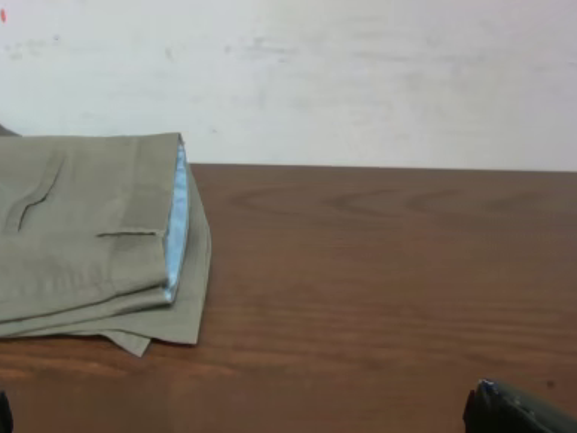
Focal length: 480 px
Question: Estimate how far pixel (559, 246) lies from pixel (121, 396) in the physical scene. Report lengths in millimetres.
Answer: 454 mm

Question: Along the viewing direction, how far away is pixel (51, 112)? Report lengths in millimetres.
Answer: 534 mm

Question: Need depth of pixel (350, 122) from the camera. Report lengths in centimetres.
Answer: 60.8 cm

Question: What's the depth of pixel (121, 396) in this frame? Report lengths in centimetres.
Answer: 28.5 cm

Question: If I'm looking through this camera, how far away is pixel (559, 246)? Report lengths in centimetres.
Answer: 52.1 cm

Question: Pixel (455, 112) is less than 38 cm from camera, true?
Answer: no

